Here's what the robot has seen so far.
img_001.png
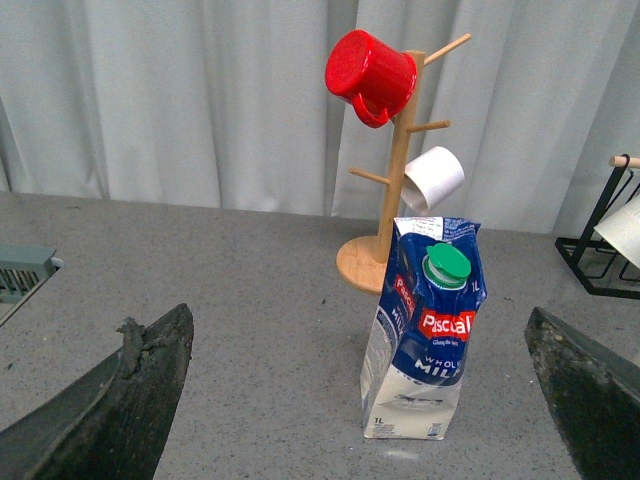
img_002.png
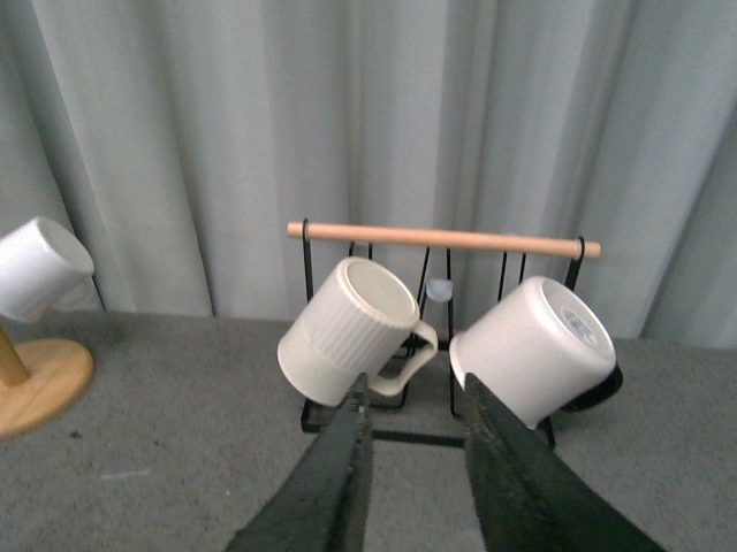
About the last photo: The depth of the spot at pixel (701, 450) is 41 cm.
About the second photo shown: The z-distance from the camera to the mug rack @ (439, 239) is 37 cm.
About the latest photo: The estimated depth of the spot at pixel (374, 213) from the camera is 50 cm.
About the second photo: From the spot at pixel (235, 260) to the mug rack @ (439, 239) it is 27 cm.
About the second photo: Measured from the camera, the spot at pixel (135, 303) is 56 cm away.
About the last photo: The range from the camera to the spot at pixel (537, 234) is 48 cm.
